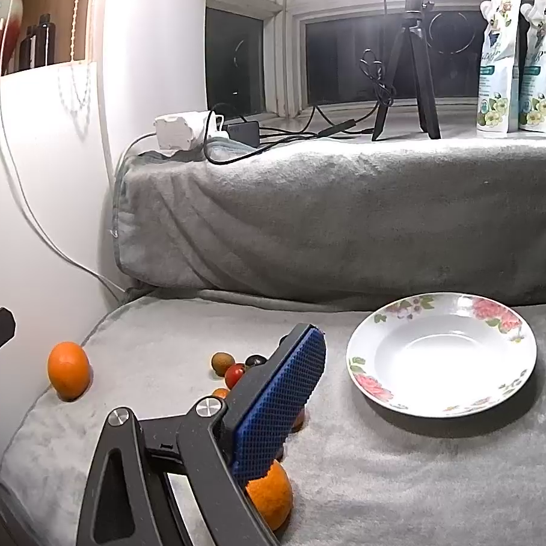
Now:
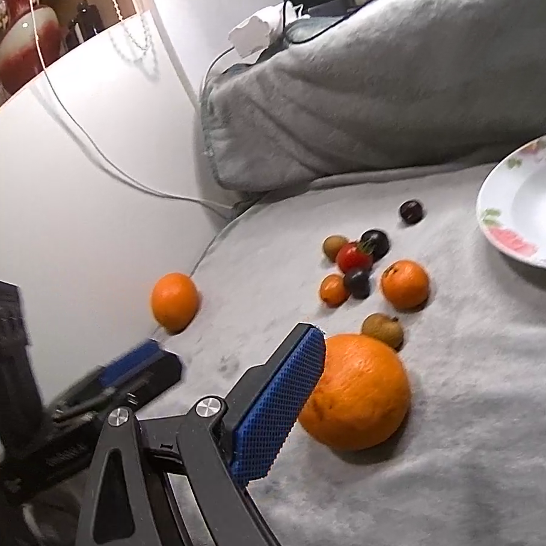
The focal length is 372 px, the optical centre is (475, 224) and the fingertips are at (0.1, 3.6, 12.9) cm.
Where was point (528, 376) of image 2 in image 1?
[385, 491]
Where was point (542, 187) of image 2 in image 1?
[402, 341]
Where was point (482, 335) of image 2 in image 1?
[347, 457]
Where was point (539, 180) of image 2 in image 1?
[399, 334]
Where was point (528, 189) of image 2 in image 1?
[390, 342]
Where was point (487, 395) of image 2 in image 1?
[353, 503]
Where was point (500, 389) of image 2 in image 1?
[363, 499]
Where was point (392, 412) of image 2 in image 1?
[281, 509]
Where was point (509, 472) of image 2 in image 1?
out of view
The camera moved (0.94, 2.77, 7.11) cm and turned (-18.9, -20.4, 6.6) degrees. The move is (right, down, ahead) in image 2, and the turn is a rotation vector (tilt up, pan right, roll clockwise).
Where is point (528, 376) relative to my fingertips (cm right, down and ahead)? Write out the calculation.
Match in image 1: (385, 491)
Lens distortion: too large to triangulate
Depth ≈ 20.1 cm
Right of the camera ≈ 3.1 cm
Down from the camera ≈ 8.8 cm
From the fingertips = (right, down, depth) - fingertips = (3.1, 8.8, 20.1) - (0.1, 3.6, 12.9) = (3.0, 5.2, 7.2) cm
Between the fingers? no
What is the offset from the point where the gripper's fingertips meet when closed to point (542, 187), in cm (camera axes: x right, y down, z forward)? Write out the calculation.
Match in image 1: (402, 341)
Lens distortion: too large to triangulate
Depth ≈ 32.6 cm
Right of the camera = (x - centre x) · depth / focal length = (542 - 475) · 32.6 / 372 = 5.9 cm
Down from the camera = (y - centre y) · depth / focal length = (187 - 224) · 32.6 / 372 = -3.2 cm
From the fingertips = (right, down, depth) - fingertips = (5.9, -3.2, 32.6) - (0.1, 3.6, 12.9) = (5.8, -6.8, 19.7) cm
Between the fingers? no
